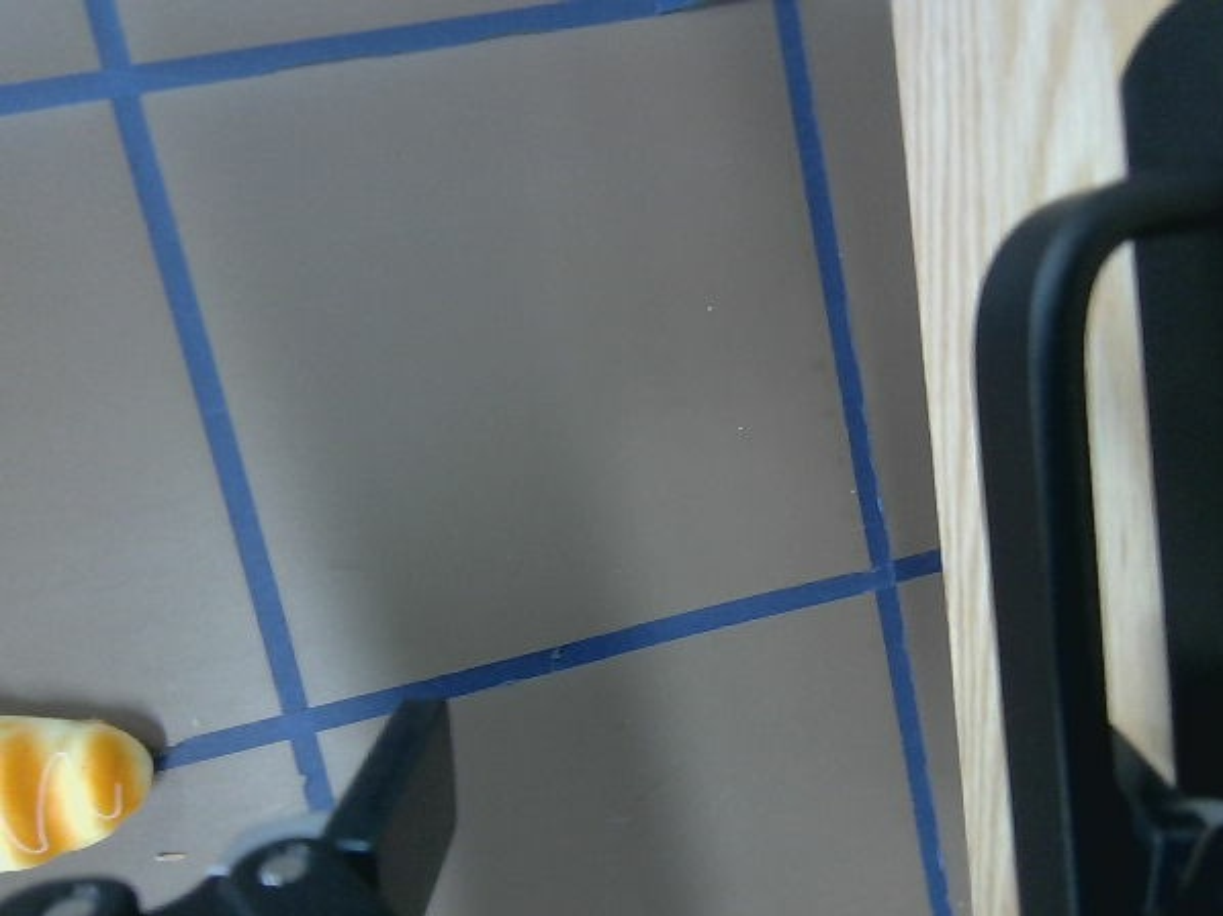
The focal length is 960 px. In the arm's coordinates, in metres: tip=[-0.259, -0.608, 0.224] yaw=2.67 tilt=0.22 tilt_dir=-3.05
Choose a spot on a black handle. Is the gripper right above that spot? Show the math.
Black handle: pixel (1044, 614)
Where the gripper would land: (609, 537)
Error right in the image ≈ 0.024 m
Error up in the image ≈ 0.028 m, ignoring height (the point only appears below the landing spot because of the viewpoint)
Image right, in the arm's axes = (cos(yaw), sin(yaw)) = (cos(2.67), sin(2.67)) = (-0.891, 0.454)
Image up, in the arm's axes = (-sin(yaw), cos(yaw)) = (-0.454, -0.891)
Move = error right × image right + error up × image up = 0.024 × (-0.891, 0.454) + 0.028 × (-0.454, -0.891) = (-0.034, -0.014) m
New position = tip + move = (-0.259, -0.608) + (-0.034, -0.014) = (-0.293, -0.622) m
Distance to move = √((-0.034)² + (-0.014)²) = 0.037 m
Lined up (within 0.02 m)? 0.037 ≥ 0.02, so no
